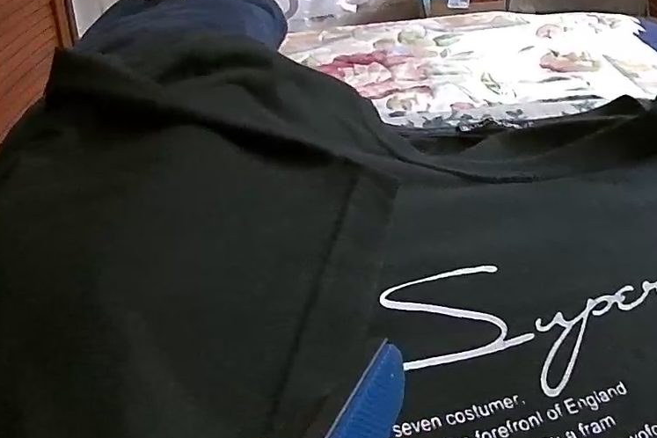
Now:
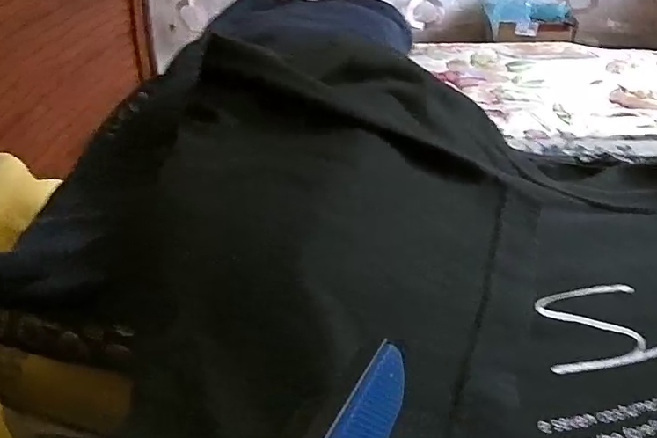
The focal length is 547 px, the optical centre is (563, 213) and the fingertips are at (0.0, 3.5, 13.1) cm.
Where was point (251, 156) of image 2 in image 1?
[79, 168]
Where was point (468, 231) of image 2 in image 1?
[305, 223]
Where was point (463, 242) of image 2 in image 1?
[297, 235]
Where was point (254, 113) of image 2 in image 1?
[92, 123]
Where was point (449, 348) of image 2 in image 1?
[267, 356]
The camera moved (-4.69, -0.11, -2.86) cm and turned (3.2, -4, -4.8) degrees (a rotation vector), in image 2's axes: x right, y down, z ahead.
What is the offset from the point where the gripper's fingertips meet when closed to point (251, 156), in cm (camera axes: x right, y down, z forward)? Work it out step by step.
Match in image 1: (79, 168)
Lens distortion: too large to triangulate
Depth ≈ 18.0 cm
Right of the camera ≈ -11.7 cm
Down from the camera ≈ -2.1 cm
Offset = (right, down, depth) − fingertips = (-11.7, -2.1, 18.0) − (0.0, 3.5, 13.1) = (-11.7, -5.6, 4.9) cm
Would the fingertips close on that exact spot? no
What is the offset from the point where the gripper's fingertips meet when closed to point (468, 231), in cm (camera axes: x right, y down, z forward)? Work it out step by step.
Match in image 1: (305, 223)
Lens distortion: too large to triangulate
Depth ≈ 23.5 cm
Right of the camera = (x − centre x) × depth ÷ focal length = (468 − 563) × 23.5 ÷ 547 = -4.1 cm
Down from the camera = (y − centre y) × depth ÷ focal length = (231 − 213) × 23.5 ÷ 547 = 0.8 cm
Offset = (right, down, depth) − fingertips = (-4.1, 0.8, 23.5) − (0.0, 3.5, 13.1) = (-4.1, -2.7, 10.4) cm
Would the fingertips close on that exact spot? no
